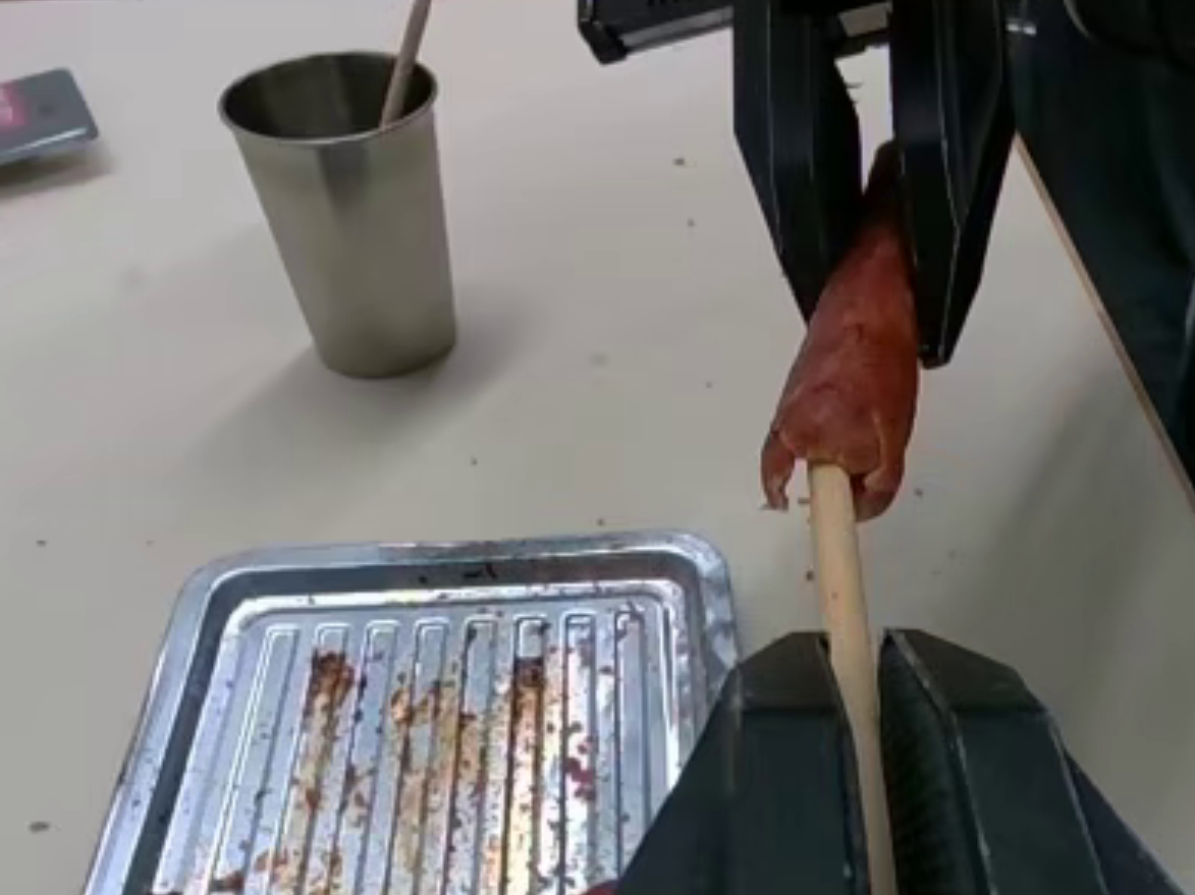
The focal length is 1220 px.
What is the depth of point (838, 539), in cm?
11.5
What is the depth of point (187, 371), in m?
0.400
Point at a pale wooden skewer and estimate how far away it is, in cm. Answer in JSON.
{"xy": [845, 575], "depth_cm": 11.0}
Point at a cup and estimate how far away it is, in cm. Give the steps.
Pixel: (356, 212)
Opposite edges: (324, 57), (352, 374)
Size in pixels = √((352 − 324)² + (374 − 57)²) = 318 px
Actual size ≈ 9.9 cm
Distance from the camera = focal length × actual size / size in pixels = 1220 × 9.9 / 318 = 38.0 cm
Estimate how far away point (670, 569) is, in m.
0.318
